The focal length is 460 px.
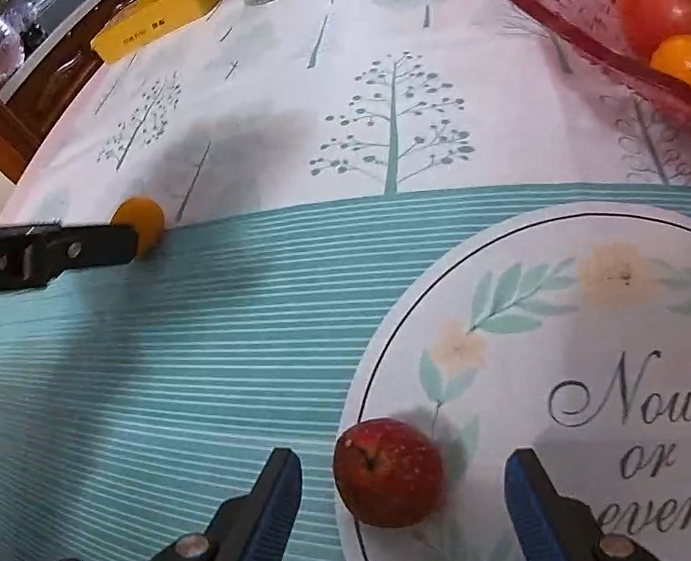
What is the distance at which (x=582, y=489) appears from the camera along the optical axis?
11.8 centimetres

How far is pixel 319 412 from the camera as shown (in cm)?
16.3

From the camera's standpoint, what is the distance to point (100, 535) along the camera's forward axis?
168 mm

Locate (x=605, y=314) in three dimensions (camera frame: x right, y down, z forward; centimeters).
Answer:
(9.4, 1.0, 14.4)

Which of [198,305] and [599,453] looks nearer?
[599,453]

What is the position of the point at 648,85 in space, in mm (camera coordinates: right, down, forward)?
(93, -67, 112)

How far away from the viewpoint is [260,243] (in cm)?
21.8

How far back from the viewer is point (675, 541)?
96mm

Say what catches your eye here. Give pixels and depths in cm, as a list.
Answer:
- small red apple [388,472]: 11.7 cm

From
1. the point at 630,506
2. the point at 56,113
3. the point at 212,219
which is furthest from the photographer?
the point at 56,113

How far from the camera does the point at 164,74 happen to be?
15.66 inches

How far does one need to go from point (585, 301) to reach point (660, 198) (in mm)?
67

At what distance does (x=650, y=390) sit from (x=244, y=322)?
166mm

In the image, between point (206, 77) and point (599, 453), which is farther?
point (206, 77)

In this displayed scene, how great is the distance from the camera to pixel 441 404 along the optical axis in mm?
150

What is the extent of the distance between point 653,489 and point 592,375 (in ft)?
0.15

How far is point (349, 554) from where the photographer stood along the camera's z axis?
13.3 centimetres

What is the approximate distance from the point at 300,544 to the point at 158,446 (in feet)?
0.27
